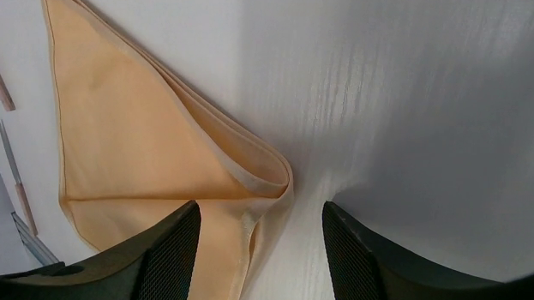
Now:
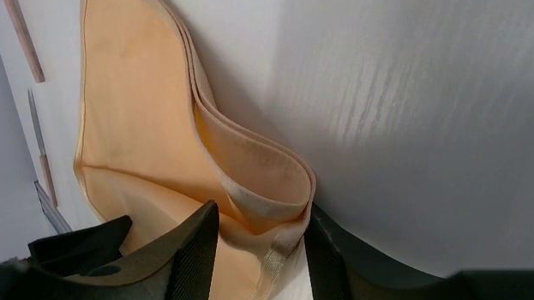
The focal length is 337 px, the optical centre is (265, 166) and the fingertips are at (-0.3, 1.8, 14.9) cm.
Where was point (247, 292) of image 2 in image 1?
[230, 277]
